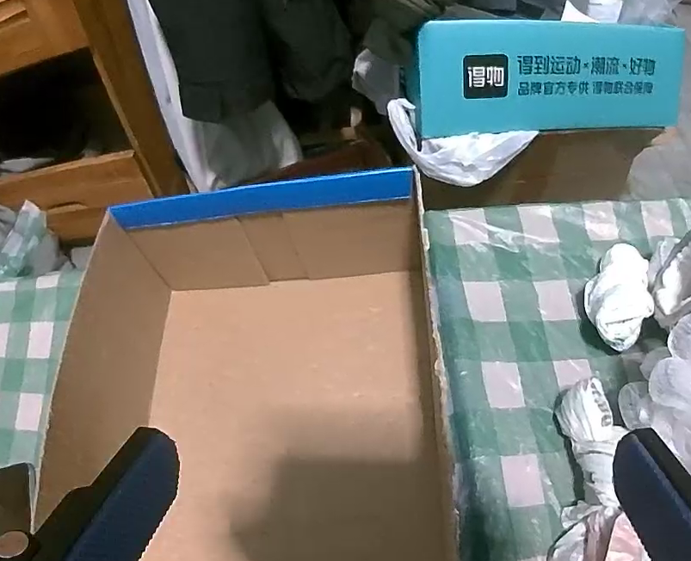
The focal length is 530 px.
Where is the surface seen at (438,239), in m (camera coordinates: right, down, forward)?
(0.074, -0.033, 0.415)

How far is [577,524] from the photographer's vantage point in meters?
0.279

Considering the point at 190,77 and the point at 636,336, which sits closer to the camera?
the point at 636,336

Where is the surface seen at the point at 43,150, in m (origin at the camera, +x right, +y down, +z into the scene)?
(-0.625, -0.263, 0.932)

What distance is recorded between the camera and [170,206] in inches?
13.78

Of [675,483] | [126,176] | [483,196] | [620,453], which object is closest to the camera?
[675,483]

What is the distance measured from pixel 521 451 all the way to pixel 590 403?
0.055 meters

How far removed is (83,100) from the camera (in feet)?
3.321

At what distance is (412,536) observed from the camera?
12.00 inches

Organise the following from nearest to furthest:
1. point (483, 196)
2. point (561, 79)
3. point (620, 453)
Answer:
point (620, 453) < point (561, 79) < point (483, 196)

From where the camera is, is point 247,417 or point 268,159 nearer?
point 247,417

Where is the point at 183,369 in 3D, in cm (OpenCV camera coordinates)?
(-12.8, 7.0, 39.9)

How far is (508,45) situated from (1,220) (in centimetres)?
88.1

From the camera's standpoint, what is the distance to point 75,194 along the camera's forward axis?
0.861m

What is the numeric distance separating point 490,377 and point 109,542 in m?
0.309

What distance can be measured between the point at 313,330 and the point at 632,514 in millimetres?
323

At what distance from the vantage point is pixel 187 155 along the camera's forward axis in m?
0.757

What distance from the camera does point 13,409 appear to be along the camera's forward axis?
0.405 meters

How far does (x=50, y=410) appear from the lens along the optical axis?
27.1cm

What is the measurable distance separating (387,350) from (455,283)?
0.239 ft

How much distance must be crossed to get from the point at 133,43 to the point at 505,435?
749mm

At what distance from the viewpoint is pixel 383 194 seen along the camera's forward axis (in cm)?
33.6

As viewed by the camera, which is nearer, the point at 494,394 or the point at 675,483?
the point at 675,483
